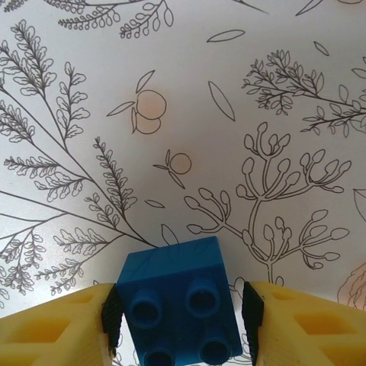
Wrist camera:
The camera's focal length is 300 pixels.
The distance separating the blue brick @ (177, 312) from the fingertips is 0.3 inches.
